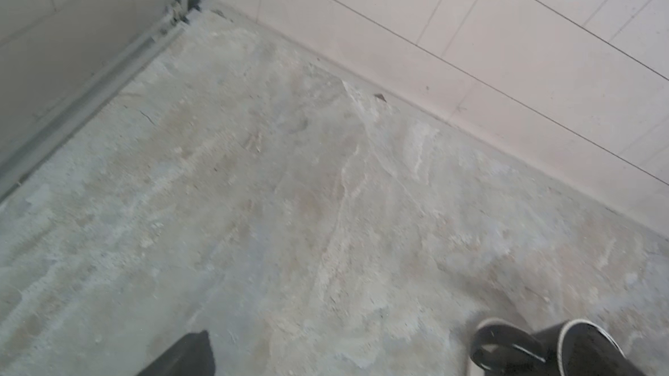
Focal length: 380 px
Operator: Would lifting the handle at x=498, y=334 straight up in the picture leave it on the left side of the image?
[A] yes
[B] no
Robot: B
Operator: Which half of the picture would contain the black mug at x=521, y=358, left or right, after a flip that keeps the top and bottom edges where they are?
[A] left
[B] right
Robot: A
